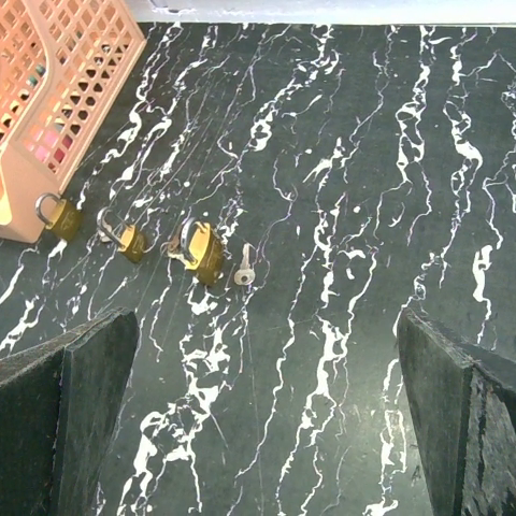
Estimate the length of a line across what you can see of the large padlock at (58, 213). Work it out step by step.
True size ≈ 3.7 cm
Edge pixels: (48, 230), (67, 200)
Apparent size = √((67 - 48)² + (230 - 200)²) = 36 px
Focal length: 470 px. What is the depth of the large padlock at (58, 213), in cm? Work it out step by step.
Distance = focal length · true size / apparent size = 470 · 3.7 / 36 = 48.3 cm
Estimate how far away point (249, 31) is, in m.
0.60
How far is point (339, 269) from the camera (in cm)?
42.4
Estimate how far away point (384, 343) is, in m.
0.39
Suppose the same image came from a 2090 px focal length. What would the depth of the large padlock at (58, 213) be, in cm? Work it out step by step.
Distance = focal length · true size / apparent size = 2090 · 3.7 / 36 = 214.8 cm
